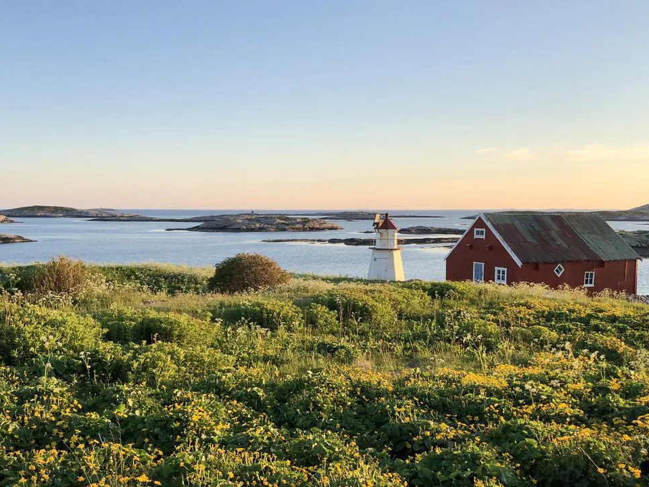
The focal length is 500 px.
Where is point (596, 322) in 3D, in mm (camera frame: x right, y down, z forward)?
(7492, 2191, 13609)

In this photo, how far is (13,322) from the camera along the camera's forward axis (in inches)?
369

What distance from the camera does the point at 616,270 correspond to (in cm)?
3143

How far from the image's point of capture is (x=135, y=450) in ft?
17.1

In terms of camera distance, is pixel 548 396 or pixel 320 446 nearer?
pixel 320 446

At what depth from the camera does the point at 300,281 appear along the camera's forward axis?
23.0 metres

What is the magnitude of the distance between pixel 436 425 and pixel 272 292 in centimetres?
1366

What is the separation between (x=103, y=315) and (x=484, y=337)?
9.04m

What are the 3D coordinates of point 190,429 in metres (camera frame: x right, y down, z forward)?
(-1.52, 2.12, 5.77)

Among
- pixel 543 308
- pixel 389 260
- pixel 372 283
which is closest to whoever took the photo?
pixel 543 308

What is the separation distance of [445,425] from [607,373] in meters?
4.37

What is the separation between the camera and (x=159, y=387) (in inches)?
296

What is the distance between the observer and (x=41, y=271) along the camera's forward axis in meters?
17.8

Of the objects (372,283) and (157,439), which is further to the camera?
(372,283)

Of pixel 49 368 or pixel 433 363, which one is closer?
pixel 49 368

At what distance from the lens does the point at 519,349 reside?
445 inches

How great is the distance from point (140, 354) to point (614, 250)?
1250 inches

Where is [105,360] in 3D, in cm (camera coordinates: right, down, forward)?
(-347, 186, 809)

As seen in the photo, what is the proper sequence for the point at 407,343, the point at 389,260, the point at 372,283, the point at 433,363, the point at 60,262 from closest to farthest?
the point at 433,363, the point at 407,343, the point at 60,262, the point at 372,283, the point at 389,260

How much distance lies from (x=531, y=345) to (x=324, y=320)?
524cm

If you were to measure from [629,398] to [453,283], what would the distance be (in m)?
12.4

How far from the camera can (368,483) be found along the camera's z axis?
4.44m

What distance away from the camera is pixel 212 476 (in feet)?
15.6
